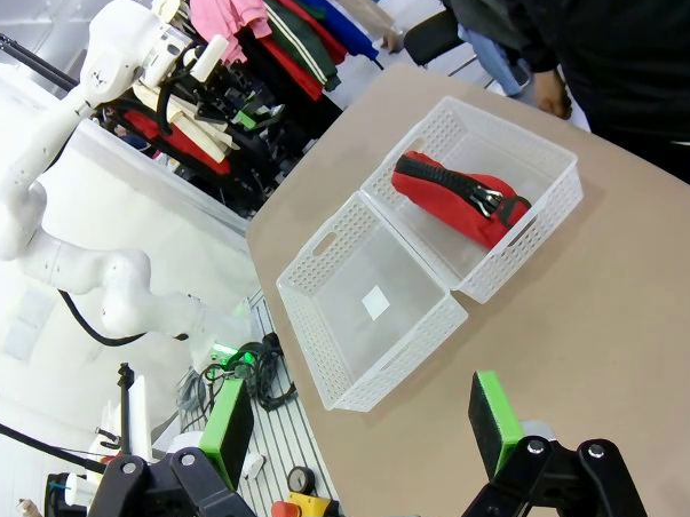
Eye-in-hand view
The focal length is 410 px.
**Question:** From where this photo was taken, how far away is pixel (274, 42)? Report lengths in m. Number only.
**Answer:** 1.70

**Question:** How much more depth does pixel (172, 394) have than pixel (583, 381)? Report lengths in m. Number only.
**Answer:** 2.09

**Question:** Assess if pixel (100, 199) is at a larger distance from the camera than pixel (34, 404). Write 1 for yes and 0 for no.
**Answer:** 0

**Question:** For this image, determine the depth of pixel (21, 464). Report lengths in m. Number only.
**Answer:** 1.76

